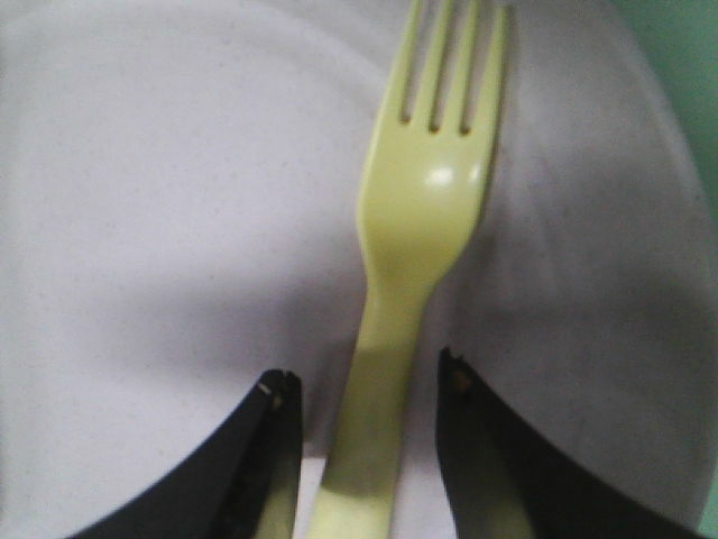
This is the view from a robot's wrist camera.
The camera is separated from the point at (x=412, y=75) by 10.7 centimeters.
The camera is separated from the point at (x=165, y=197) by 12.3 centimeters.
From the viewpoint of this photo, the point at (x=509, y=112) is 11.1 centimeters away.
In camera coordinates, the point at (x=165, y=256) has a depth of 12.6 centimeters.
